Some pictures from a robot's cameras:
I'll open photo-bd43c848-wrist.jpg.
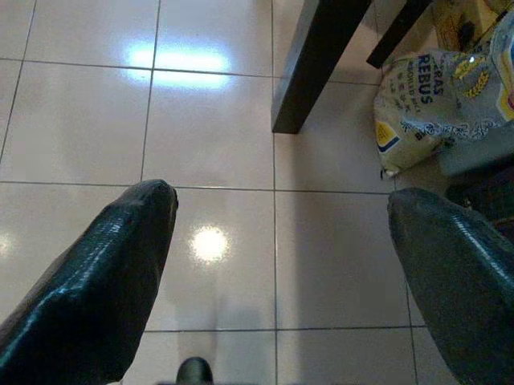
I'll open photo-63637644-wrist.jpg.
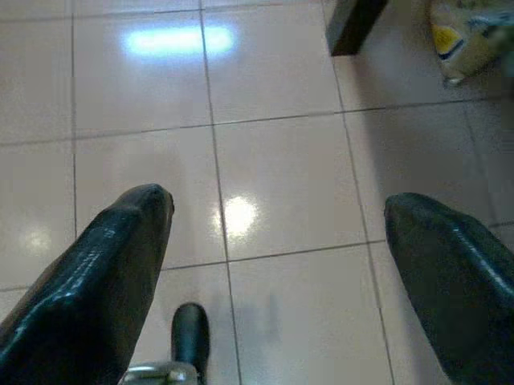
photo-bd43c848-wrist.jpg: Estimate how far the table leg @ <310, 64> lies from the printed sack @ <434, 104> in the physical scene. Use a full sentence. Going straight from the printed sack @ <434, 104> to the table leg @ <310, 64> covers 287mm.
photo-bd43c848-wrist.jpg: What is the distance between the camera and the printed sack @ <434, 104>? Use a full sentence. The depth of the printed sack @ <434, 104> is 640mm.
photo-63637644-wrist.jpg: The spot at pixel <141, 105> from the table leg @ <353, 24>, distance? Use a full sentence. The direct distance between the spot at pixel <141, 105> and the table leg @ <353, 24> works out to 476mm.
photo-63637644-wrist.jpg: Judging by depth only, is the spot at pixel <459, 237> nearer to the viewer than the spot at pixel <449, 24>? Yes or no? yes
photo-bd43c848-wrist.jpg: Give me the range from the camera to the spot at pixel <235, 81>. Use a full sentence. The image puts the spot at pixel <235, 81> at a depth of 793mm.
